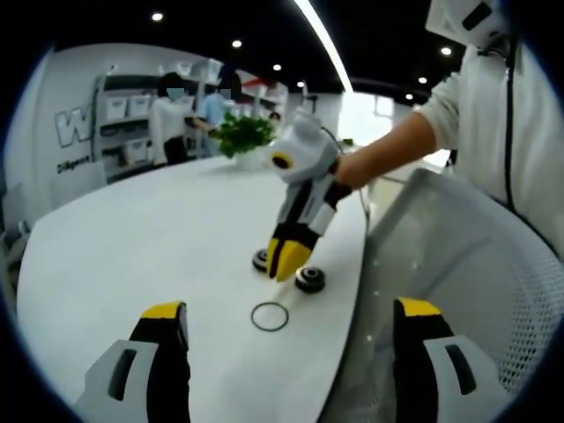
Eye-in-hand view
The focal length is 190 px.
Of the surface at (x=193, y=222) and the potted plant at (x=242, y=132), the more remote from the camera is the potted plant at (x=242, y=132).
The distance from the camera to the surface at (x=364, y=135) is 445.1 centimeters.
Comparing how far the surface at (x=153, y=257) and the surface at (x=289, y=323) are from the camera, the nearer is the surface at (x=289, y=323).
Between the dark metal wheel at (x=310, y=278) and the surface at (x=286, y=108), the more distant from the lens is the surface at (x=286, y=108).
The picture puts the surface at (x=157, y=181) at a depth of 70.5 centimeters.
